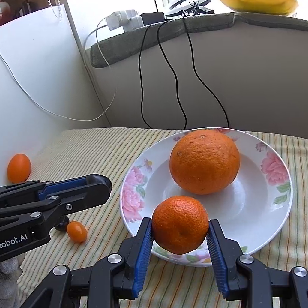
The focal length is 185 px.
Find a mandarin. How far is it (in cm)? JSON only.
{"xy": [180, 225], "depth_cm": 10.0}
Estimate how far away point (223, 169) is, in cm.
15.8
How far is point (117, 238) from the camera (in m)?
0.19
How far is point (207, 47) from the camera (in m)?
0.31
